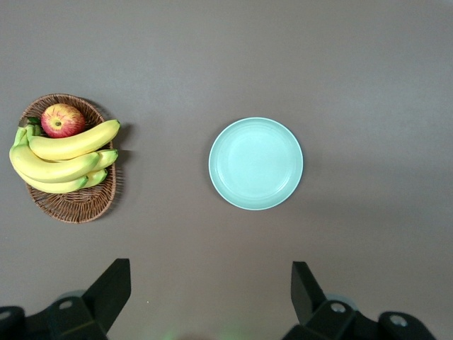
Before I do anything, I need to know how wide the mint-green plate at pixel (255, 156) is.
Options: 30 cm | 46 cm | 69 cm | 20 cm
20 cm
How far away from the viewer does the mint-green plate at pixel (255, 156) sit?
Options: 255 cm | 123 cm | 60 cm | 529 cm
60 cm
